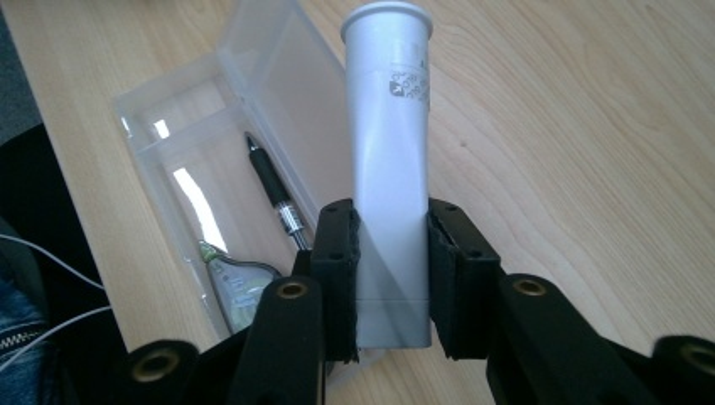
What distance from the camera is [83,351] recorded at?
256 mm

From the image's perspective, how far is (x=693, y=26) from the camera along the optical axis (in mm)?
263

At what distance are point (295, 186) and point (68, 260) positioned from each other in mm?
205

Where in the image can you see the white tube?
(388, 144)

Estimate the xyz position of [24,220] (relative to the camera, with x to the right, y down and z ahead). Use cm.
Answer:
(-26.9, 1.3, 29.4)

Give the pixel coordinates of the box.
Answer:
(282,68)

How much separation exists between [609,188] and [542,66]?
9.4cm

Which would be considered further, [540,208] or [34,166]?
[34,166]

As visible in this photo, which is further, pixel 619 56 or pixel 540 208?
pixel 619 56

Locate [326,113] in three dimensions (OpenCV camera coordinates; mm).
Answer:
(-20, -59, 241)

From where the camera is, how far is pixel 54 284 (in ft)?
0.908

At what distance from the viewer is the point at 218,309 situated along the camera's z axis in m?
0.208

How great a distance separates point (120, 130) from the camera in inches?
9.33

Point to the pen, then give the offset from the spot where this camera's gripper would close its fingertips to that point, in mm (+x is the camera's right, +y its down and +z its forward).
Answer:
[272, 181], offset (-59, -21, 105)

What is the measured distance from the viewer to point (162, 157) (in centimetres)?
22.9

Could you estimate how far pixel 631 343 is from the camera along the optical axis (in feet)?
0.670

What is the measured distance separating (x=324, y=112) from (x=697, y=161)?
243 millimetres

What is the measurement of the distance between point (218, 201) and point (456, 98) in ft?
0.552

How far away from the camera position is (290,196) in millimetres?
225

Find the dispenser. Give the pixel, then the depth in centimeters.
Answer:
(236, 284), 21.1 centimeters

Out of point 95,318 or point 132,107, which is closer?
point 132,107
